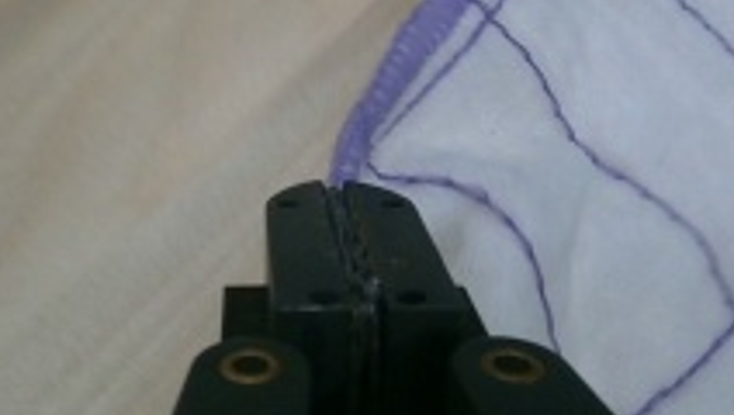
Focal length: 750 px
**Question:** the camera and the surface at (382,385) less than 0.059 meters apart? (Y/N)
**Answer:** N

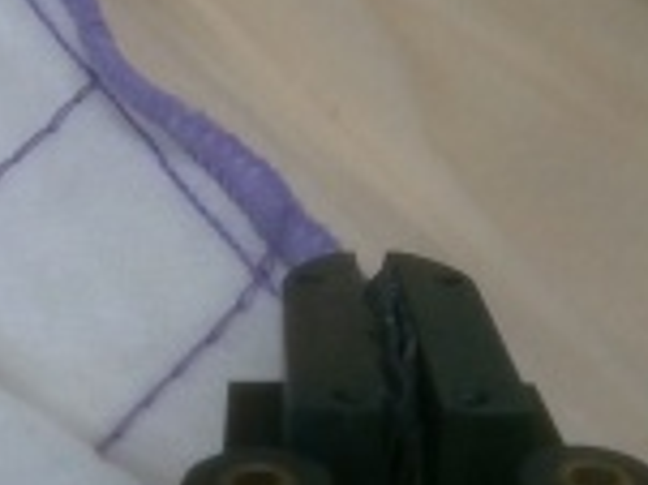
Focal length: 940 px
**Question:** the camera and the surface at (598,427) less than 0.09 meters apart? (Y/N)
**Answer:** N

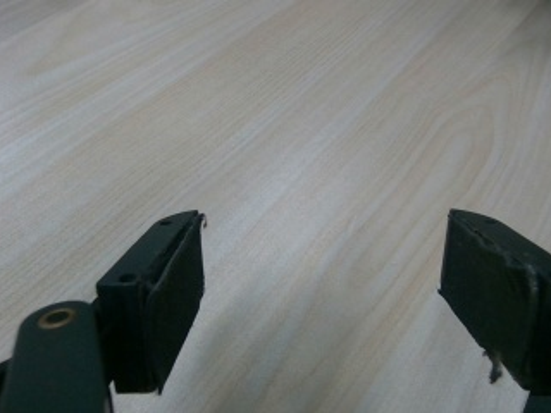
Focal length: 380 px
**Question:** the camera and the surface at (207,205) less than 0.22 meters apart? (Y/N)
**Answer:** Y

